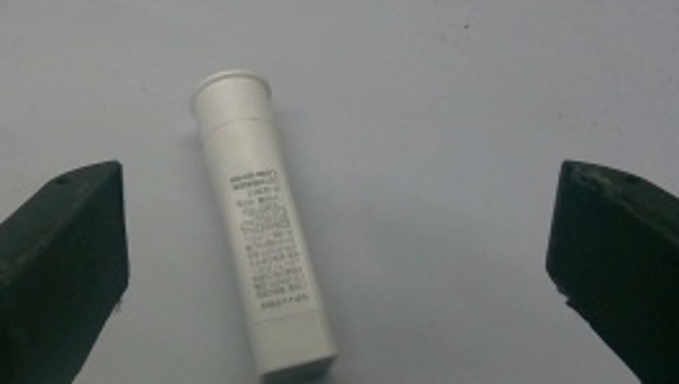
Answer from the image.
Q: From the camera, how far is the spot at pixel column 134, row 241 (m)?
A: About 0.163 m
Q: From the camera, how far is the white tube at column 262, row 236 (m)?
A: About 0.145 m
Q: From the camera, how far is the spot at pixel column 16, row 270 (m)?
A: About 0.062 m
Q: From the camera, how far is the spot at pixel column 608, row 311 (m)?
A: About 0.089 m
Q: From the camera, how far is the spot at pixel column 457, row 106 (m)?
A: About 0.204 m
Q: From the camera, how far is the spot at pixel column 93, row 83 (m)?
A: About 0.191 m
